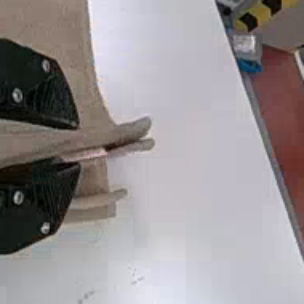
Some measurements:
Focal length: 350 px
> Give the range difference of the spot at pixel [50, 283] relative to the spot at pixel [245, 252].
Depth difference is -13.5 cm.
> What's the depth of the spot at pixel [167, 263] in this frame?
Roughly 33.1 cm.
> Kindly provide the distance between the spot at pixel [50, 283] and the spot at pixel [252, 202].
I'd say 26.8 cm.
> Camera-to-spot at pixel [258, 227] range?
The camera is 42.9 cm from the spot at pixel [258, 227].
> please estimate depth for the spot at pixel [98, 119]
I'd say 32.2 cm.
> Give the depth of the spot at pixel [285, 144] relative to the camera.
Roughly 230.9 cm from the viewpoint.
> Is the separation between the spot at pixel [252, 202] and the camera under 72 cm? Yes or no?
yes
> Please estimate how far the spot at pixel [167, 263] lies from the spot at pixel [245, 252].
roughly 11.9 cm
